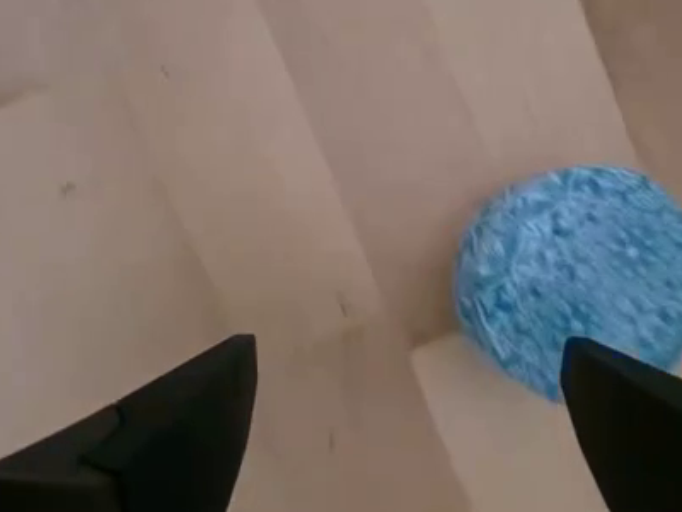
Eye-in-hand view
What is the depth value of point x=531, y=222? [cm] Number only.
Answer: 13.6
Give me the depth of point x=157, y=130. [cm] Number only.
Answer: 16.8
How far away does point x=316, y=425 sit from the point where this was shot? [cm] Number only.
Answer: 17.5
Depth of point x=652, y=333 from the viewer? [cm] Number only.
Answer: 13.6
Kindly provide the distance between point x=231, y=371 and point x=316, y=425. [cm] Number only.
Answer: 9.3
How far off is point x=231, y=371 from whoever took this picture? [cm] Number only.
Answer: 8.9
How far off is point x=594, y=188 from whoever took this picture? [cm] Number only.
Answer: 13.7
How far does point x=575, y=500 lie from the point of view of this shot? [cm] Number only.
Answer: 18.1
